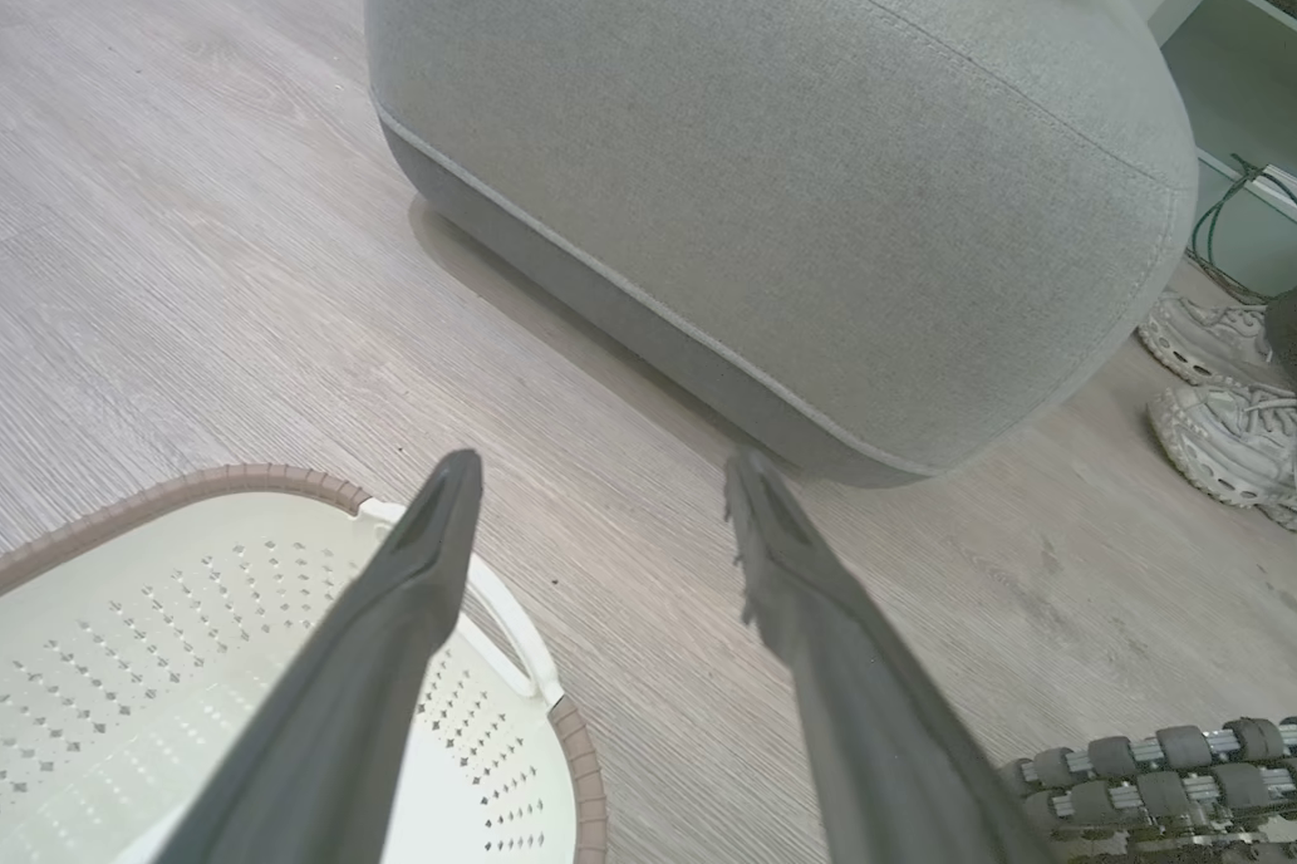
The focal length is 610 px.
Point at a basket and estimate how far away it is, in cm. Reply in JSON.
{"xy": [30, 740], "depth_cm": 25.2}
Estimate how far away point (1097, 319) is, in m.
0.337
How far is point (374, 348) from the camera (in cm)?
51.8
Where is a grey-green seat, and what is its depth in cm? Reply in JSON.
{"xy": [829, 165], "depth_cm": 35.3}
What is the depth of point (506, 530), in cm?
45.3
